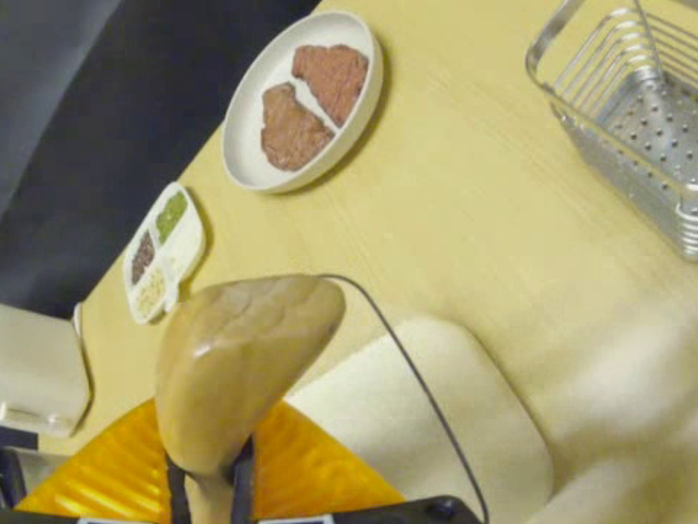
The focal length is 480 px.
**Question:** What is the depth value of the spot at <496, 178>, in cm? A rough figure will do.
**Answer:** ~29 cm.

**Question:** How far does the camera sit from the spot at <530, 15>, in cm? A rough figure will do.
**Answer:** ~29 cm.

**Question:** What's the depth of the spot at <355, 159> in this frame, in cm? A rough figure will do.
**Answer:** ~39 cm.

